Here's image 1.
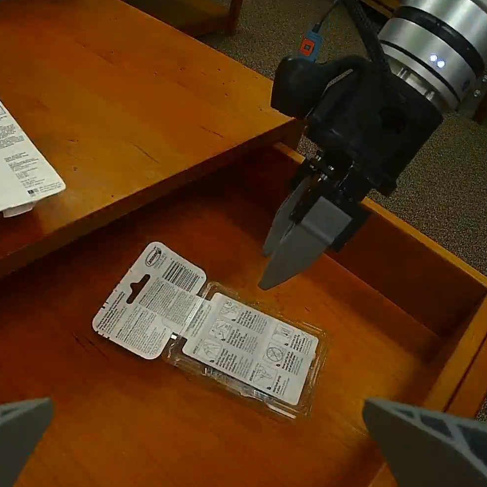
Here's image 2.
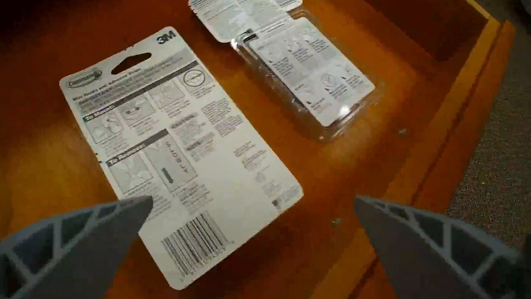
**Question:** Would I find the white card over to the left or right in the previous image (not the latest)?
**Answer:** left

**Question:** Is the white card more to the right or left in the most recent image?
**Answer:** left

